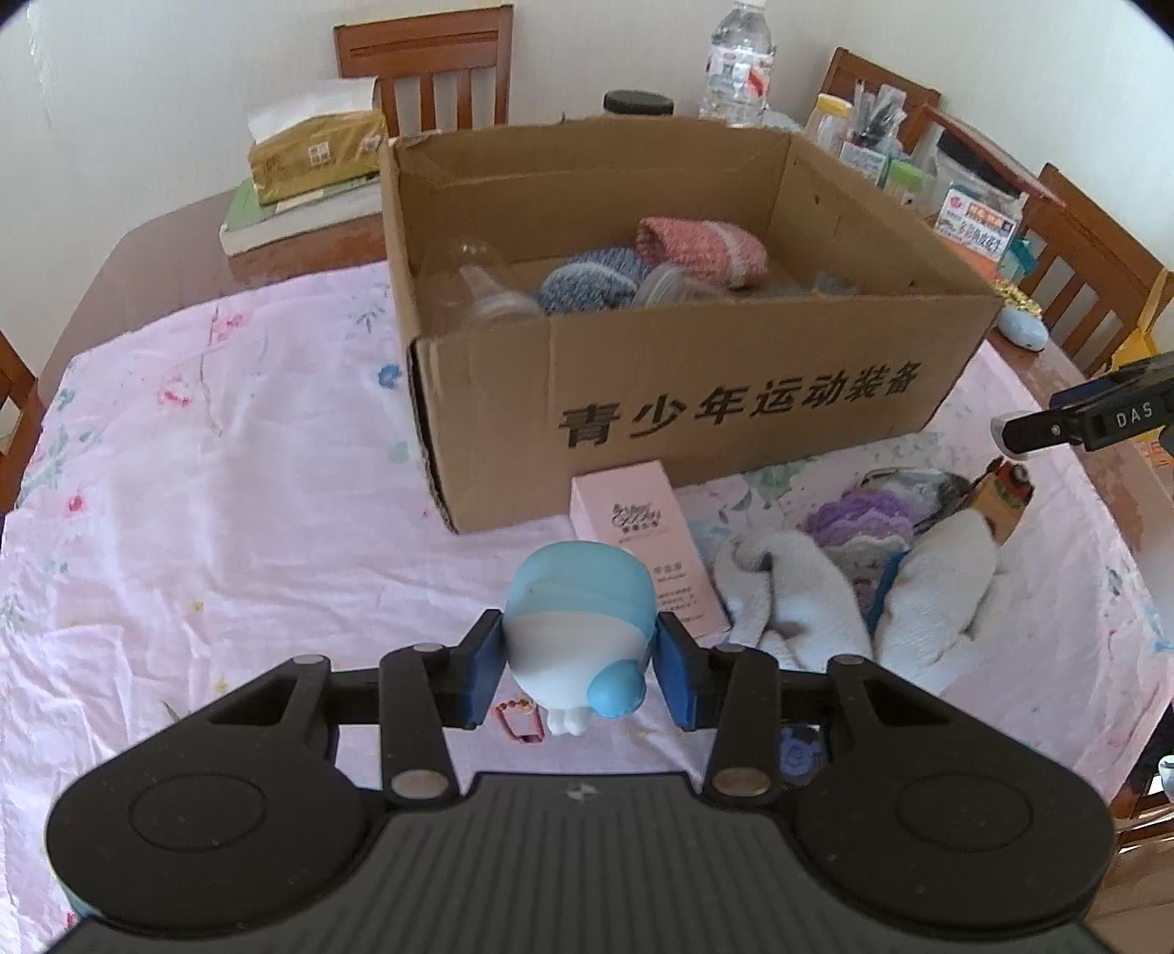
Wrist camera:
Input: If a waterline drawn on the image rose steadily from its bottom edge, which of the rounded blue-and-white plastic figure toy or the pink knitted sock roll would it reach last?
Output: the pink knitted sock roll
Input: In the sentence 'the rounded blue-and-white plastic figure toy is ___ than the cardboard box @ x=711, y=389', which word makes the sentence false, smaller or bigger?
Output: bigger
